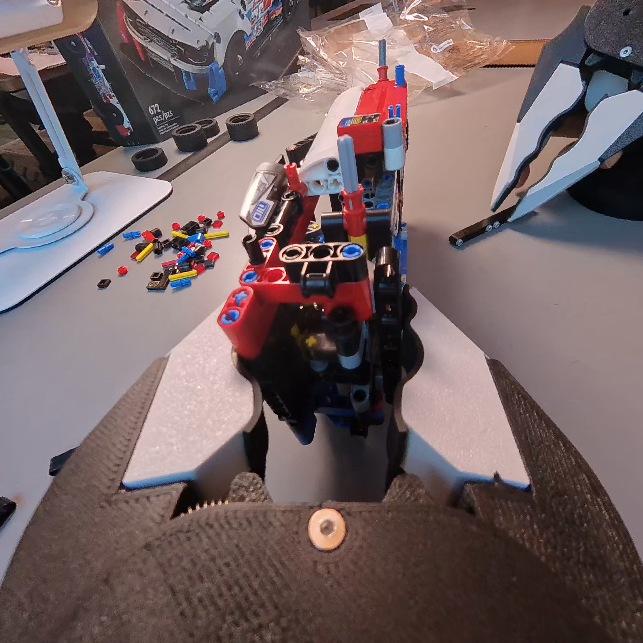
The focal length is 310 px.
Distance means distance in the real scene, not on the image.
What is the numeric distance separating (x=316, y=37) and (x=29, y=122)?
74.38 inches

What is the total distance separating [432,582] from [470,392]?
46mm

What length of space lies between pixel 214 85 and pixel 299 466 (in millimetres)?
592

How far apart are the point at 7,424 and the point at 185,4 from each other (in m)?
0.55

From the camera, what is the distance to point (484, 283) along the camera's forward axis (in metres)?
0.22

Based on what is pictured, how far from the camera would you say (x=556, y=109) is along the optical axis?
8.61 inches

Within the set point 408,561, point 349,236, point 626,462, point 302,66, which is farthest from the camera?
point 302,66

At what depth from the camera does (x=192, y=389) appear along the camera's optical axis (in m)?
0.08

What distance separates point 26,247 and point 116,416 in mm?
359

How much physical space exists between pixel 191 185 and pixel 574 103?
1.229ft

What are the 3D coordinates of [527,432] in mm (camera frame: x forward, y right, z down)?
(69, 47, 25)

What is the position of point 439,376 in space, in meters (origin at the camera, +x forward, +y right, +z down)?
(0.084, 0.032, 0.015)

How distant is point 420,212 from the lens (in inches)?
11.31

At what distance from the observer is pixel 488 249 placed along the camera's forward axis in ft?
0.80

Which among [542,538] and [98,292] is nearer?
[542,538]

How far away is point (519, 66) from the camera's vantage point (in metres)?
0.51

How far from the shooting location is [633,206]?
0.24 meters

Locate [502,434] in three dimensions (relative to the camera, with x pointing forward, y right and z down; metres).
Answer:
(0.069, 0.041, 0.025)

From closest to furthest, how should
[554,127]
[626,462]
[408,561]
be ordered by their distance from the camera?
[408,561] → [626,462] → [554,127]

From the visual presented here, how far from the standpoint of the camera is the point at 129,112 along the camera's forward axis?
0.45m

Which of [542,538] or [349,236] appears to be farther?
[349,236]

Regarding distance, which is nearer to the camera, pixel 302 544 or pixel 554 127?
pixel 302 544

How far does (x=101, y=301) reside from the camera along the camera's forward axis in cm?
26.3
